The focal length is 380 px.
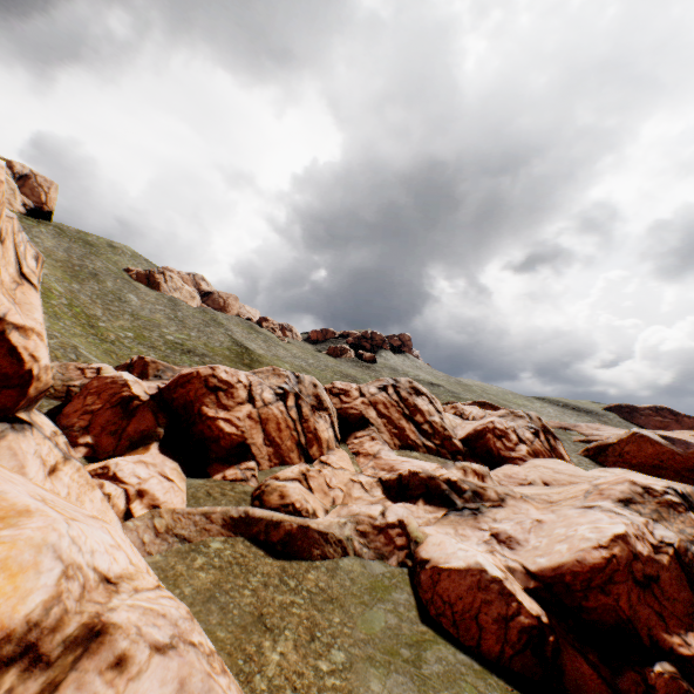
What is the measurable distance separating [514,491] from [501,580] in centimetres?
1089

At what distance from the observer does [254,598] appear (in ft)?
50.9

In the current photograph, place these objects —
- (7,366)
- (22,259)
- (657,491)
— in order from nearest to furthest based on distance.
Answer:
(7,366)
(22,259)
(657,491)

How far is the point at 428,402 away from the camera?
4454 centimetres

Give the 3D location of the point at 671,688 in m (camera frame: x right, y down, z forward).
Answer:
(11.61, 12.24, 13.85)

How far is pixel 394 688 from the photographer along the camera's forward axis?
42.3ft

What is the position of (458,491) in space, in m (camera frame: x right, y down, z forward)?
(7.77, 10.05, 26.33)

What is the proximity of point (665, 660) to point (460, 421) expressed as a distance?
129 ft

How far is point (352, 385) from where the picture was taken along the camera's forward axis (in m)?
44.9

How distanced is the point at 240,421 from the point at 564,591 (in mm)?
20734

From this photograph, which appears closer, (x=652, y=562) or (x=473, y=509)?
(x=652, y=562)

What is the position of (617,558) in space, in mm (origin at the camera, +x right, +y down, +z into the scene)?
(11387, 8920, 16125)

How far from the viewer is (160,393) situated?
27.6 metres

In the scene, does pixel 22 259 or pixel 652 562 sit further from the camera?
pixel 652 562

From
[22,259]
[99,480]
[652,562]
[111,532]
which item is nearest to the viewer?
[111,532]

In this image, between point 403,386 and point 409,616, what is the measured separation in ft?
104

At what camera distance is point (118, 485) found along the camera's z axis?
19.3m

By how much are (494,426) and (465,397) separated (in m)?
35.7

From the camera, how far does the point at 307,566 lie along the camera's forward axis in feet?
59.1

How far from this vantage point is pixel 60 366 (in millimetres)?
29668

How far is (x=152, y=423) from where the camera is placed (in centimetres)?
2498

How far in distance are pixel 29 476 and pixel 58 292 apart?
46.7 m

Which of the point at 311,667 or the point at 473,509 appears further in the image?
the point at 473,509
